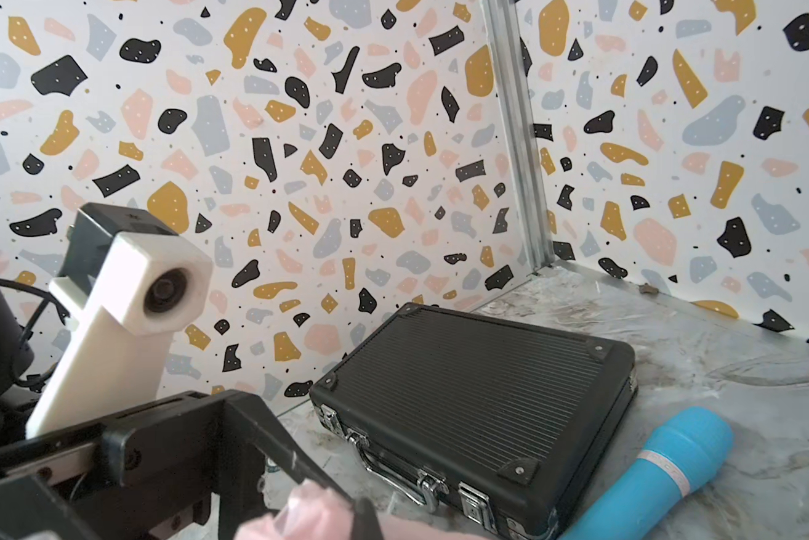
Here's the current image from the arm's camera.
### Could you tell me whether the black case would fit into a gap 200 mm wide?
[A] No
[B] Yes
[A] No

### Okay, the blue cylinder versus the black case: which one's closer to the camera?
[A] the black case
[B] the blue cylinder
[B] the blue cylinder

